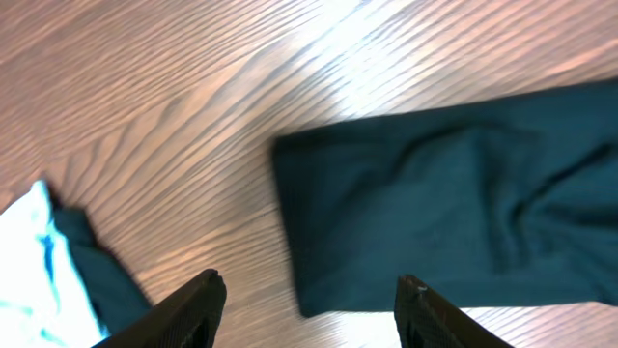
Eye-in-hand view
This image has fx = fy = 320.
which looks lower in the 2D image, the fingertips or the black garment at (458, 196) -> The fingertips.
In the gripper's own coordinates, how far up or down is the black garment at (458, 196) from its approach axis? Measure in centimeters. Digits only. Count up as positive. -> -6.5
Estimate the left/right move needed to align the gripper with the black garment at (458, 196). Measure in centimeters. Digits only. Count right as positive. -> +13.0
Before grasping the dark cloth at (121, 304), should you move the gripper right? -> No.
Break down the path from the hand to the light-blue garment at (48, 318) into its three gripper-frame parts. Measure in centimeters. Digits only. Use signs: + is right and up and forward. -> -24.4, -17.6, +13.0
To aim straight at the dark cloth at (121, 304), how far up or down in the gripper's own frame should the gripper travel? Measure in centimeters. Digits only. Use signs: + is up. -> -17.3
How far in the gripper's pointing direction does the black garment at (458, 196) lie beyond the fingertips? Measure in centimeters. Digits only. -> 16.7
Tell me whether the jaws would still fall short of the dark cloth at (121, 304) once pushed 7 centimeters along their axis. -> Yes.
